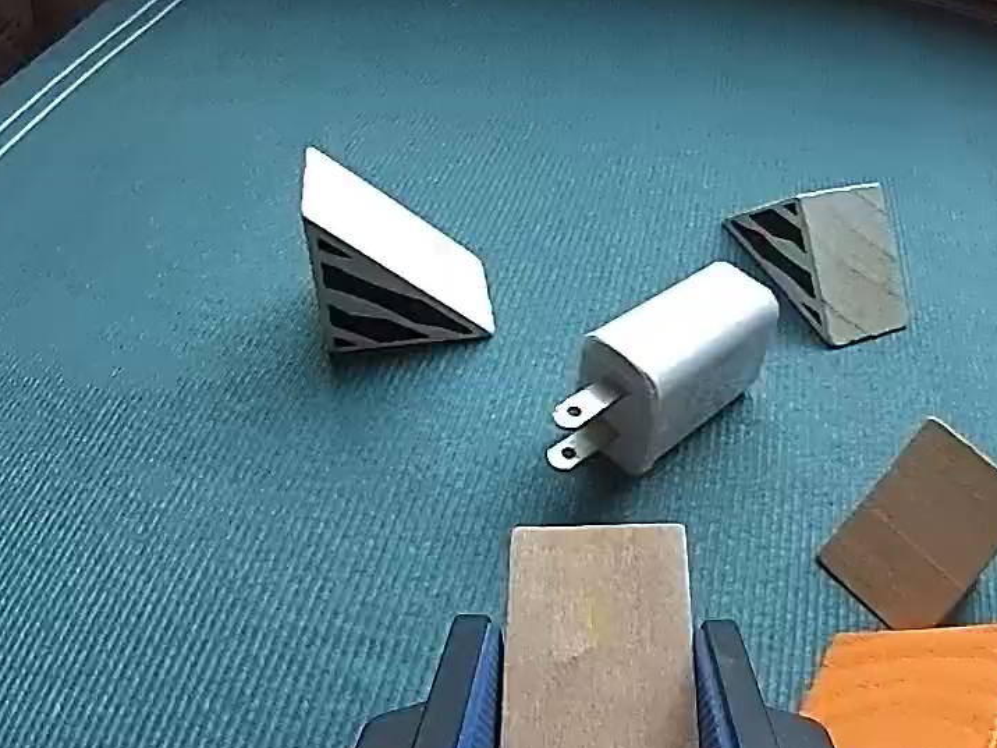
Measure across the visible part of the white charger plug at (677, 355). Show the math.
Physical size: about 6.1 cm
Edge pixels: (550, 458), (764, 285)
Size in the image = sqrt((764 - 550)^2 + (458 - 285)^2) = 275 px
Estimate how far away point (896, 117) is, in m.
0.320
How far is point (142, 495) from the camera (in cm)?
16.9
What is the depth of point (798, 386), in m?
0.210
